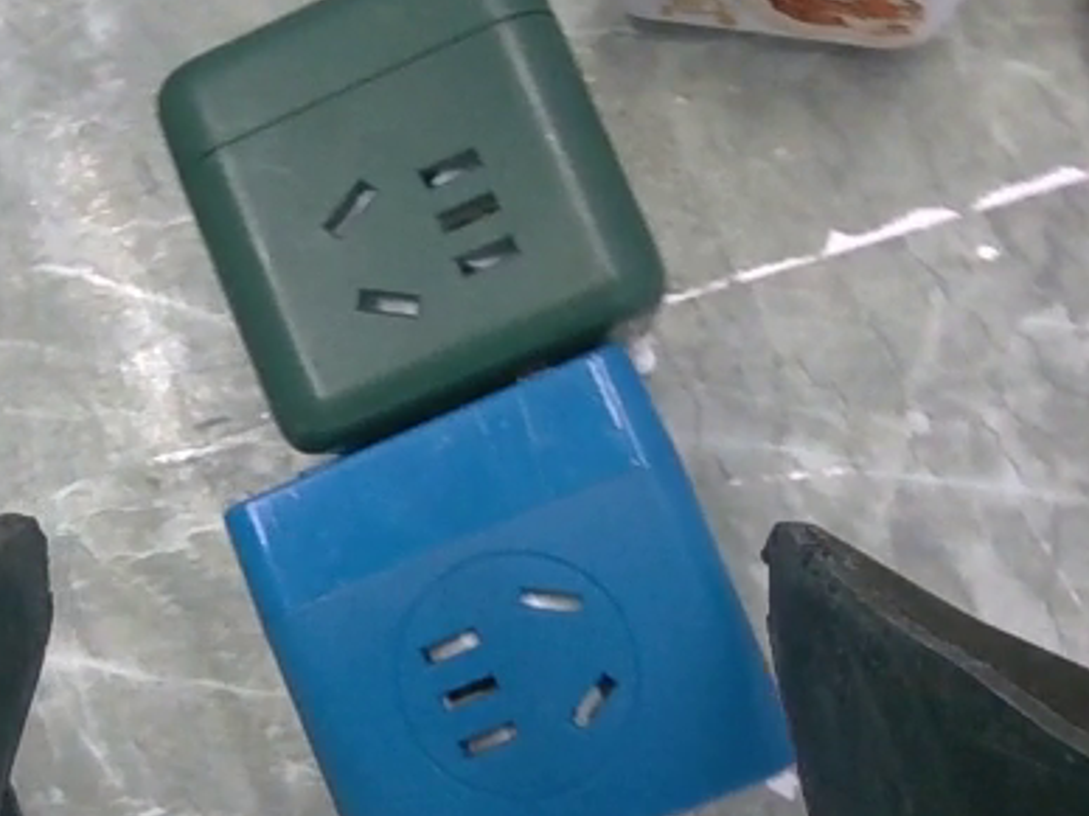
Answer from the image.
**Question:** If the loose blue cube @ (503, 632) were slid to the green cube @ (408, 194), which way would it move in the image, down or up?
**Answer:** up

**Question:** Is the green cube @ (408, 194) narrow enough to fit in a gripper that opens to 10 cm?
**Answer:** yes

